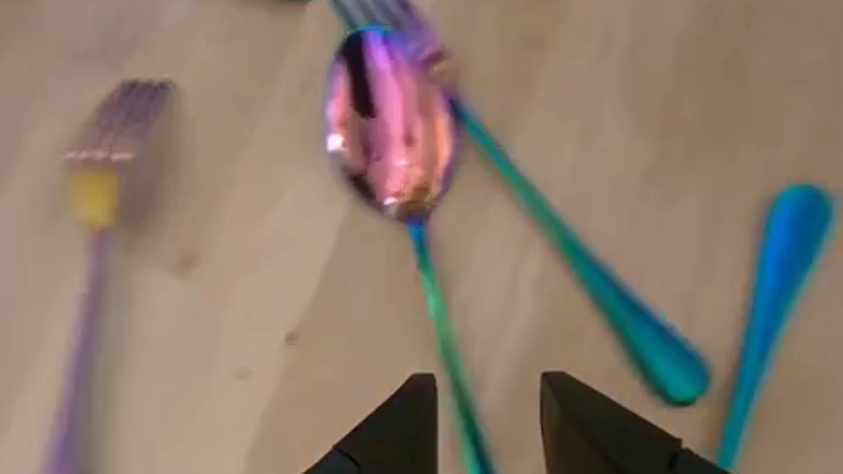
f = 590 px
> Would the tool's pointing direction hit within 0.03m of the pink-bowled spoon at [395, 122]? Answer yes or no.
No.
